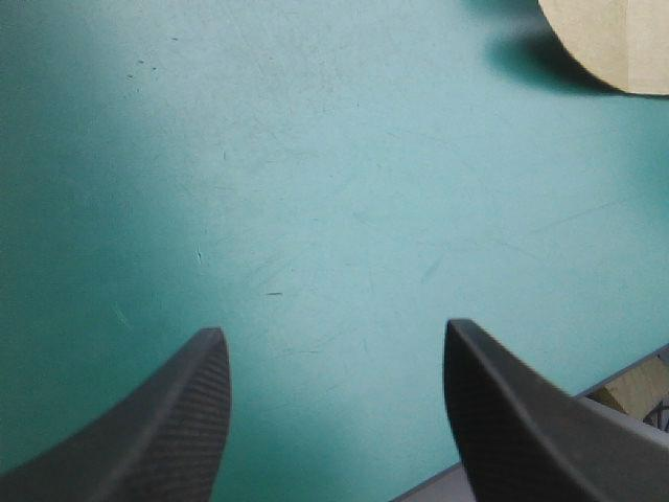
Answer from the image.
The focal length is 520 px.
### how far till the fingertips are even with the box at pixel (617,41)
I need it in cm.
about 27.6 cm

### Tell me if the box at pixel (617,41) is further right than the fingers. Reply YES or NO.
YES

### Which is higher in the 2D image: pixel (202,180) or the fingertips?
pixel (202,180)

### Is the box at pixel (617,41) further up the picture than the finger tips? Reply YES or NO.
YES

